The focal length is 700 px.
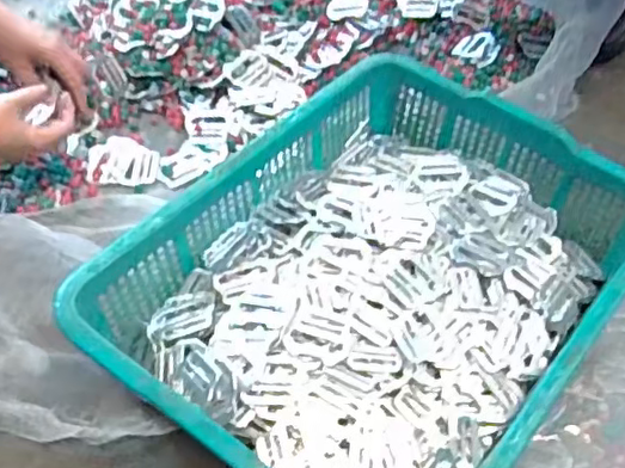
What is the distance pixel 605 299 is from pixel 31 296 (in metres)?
0.514

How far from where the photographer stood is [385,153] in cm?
80.5

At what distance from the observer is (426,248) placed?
68.0 cm

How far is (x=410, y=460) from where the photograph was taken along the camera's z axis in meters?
0.562

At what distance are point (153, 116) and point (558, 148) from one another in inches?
19.87

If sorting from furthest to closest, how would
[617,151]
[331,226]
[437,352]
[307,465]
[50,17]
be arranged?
[50,17], [617,151], [331,226], [437,352], [307,465]

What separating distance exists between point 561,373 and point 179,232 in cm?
36.5

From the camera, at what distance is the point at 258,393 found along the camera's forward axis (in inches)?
22.97

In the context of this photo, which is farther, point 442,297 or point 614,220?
point 614,220

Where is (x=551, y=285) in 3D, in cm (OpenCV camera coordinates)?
(23.8, 5.2, 67.4)

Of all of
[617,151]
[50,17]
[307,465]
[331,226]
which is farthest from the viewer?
[50,17]

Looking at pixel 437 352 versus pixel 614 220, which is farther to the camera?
pixel 614 220

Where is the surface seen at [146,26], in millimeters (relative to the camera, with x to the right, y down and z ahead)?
(-206, -260, 947)

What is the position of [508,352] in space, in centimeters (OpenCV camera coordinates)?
(17.8, 10.7, 61.1)

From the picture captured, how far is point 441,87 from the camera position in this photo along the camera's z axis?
2.611ft

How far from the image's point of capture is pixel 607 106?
3.184 feet

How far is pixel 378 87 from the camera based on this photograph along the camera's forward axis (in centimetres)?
86.1

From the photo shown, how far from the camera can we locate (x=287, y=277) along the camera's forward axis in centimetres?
66.7

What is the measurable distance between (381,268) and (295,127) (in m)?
0.184

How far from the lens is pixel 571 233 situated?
2.511 feet

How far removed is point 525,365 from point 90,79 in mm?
671

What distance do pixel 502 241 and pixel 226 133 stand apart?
37.9 centimetres

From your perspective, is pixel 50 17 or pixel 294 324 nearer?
pixel 294 324
